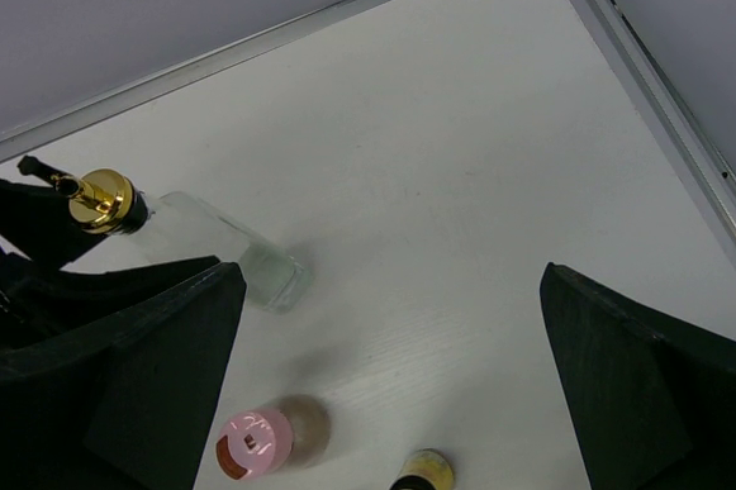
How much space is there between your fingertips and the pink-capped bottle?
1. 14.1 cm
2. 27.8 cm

2. 27.8 cm

